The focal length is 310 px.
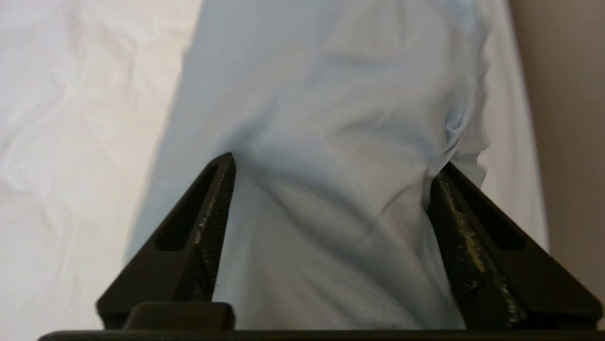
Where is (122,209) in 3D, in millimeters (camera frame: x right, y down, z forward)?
(-226, 46, 378)

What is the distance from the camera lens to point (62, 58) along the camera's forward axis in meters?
0.47

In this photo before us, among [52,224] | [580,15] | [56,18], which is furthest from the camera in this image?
[56,18]

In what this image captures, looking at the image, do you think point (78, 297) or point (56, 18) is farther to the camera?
point (56, 18)

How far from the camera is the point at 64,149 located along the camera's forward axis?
41.3cm

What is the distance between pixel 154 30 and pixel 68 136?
0.20m

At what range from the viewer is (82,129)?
42.2 centimetres

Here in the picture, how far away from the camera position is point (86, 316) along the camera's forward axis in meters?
0.34

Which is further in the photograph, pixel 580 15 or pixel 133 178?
pixel 133 178

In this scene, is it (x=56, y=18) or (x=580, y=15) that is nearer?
(x=580, y=15)

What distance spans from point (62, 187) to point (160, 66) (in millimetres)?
213

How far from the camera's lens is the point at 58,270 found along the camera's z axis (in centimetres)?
35.8

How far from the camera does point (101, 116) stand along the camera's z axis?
0.43 meters

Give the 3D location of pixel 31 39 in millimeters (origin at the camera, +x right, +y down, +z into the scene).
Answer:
(-436, -214, 486)

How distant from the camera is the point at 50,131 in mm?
424

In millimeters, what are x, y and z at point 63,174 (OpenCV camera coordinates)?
(-318, 3, 400)

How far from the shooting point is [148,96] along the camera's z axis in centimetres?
43.4

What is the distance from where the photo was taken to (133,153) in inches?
15.92

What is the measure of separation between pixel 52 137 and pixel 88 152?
0.06 metres

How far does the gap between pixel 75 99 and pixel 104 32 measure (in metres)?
0.12

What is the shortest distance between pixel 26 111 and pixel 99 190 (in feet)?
0.60

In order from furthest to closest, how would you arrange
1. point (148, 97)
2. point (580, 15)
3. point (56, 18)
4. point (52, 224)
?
point (56, 18) > point (148, 97) > point (52, 224) > point (580, 15)

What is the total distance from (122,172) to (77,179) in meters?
0.06
